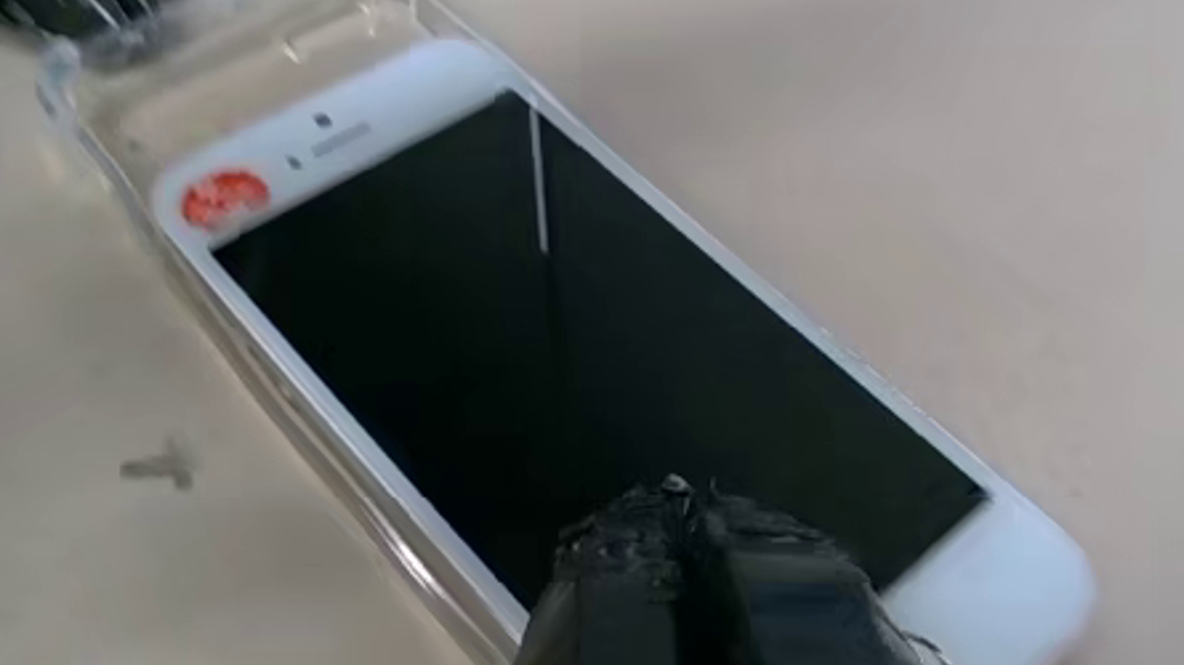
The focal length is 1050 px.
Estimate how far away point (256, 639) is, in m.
0.116
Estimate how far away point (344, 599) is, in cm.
11.9
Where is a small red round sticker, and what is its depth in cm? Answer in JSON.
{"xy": [222, 195], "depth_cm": 13.9}
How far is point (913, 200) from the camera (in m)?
0.149
